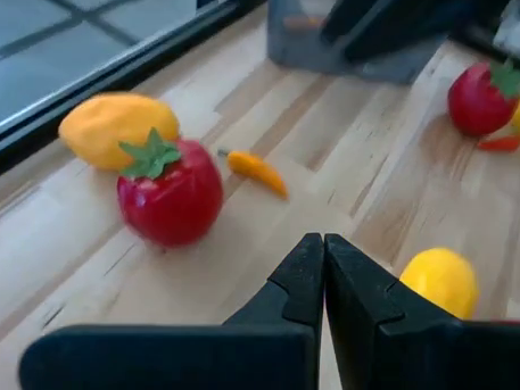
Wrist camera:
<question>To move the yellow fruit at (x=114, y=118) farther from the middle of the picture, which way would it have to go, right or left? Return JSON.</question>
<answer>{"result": "left"}</answer>
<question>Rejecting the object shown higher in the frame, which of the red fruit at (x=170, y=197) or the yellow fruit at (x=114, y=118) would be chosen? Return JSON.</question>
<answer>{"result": "the red fruit"}</answer>
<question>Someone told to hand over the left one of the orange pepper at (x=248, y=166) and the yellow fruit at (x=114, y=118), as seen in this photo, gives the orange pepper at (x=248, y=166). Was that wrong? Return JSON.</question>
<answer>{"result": "yes"}</answer>
